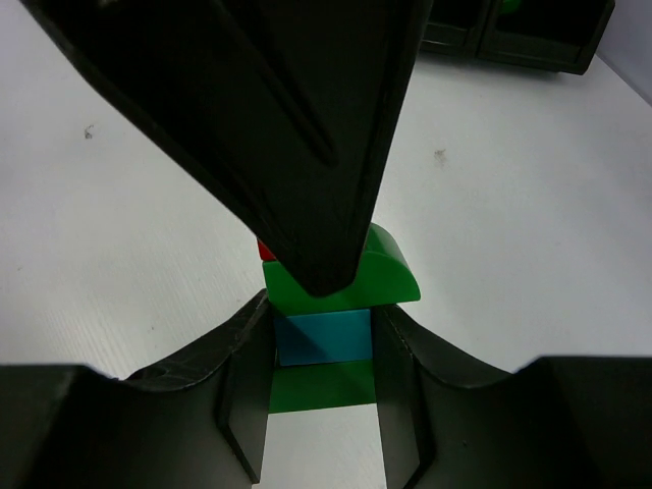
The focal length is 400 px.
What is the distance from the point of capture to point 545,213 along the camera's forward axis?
1.276 feet

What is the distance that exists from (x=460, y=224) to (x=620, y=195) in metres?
0.175

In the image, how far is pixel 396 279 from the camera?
0.123m

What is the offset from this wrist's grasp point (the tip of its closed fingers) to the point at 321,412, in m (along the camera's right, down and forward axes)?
(-0.001, 0.111, 0.163)

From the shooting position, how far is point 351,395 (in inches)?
5.32

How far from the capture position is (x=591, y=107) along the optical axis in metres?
0.443

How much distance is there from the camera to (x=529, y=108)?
43.9 centimetres

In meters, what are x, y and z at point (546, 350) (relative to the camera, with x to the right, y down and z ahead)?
(0.191, 0.092, 0.338)

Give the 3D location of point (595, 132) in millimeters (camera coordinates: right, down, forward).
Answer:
(296, -119, 430)

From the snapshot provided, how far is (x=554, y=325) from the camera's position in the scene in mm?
347

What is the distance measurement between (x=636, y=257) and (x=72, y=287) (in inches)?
20.16

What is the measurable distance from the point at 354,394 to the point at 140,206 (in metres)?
0.309

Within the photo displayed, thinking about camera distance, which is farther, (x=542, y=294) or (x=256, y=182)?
(x=542, y=294)

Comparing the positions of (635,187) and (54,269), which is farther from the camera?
(635,187)

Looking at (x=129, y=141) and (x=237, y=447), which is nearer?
(x=237, y=447)

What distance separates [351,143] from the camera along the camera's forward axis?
3.15 inches

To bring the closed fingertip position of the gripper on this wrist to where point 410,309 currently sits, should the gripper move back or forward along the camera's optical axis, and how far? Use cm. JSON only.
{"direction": "forward", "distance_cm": 19.8}

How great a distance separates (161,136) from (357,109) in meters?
0.037

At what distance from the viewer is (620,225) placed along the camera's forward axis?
0.388 metres

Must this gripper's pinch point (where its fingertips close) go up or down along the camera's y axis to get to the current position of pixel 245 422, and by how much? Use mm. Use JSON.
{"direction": "down", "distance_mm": 18}

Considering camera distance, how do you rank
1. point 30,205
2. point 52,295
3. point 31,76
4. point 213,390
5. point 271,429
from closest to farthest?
point 213,390 → point 271,429 → point 52,295 → point 30,205 → point 31,76

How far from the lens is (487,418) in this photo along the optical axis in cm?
4.7

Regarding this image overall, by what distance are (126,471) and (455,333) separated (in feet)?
1.082

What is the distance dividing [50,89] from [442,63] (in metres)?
0.428

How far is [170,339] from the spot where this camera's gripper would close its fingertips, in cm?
22.5

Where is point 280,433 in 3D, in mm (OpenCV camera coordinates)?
(-32, 145, 305)

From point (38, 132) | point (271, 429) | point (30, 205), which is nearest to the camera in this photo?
point (271, 429)
